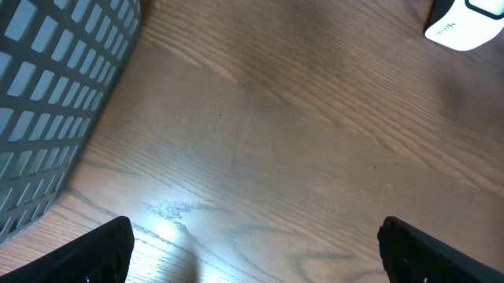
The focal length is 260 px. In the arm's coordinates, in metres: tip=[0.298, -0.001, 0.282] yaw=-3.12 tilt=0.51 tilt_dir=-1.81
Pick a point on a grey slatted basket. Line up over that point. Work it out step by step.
Grey slatted basket: pixel (68, 38)
Going straight down, the gripper lands at: (224, 170)
Offset right in the image ≈ -0.138 m
Offset up in the image ≈ 0.124 m
Image right, in the arm's axes = (cos(yaw), sin(yaw)) = (cos(-3.12), sin(-3.12)) = (-1.000, -0.022)
Image up, in the arm's axes = (-sin(yaw), cos(yaw)) = (0.022, -1.000)
Move = offset right · image right + offset up · image up = -0.138 · (-1.000, -0.022) + 0.124 · (0.022, -1.000) = (0.141, -0.121) m
Goal = tip + move = (0.298, -0.001) + (0.141, -0.121) = (0.439, -0.122) m
Length of the move = √(0.141² + (-0.121)²) = 0.186 m
Lined up to begin with (within 0.02 m)? 0.186 ≥ 0.02, so no
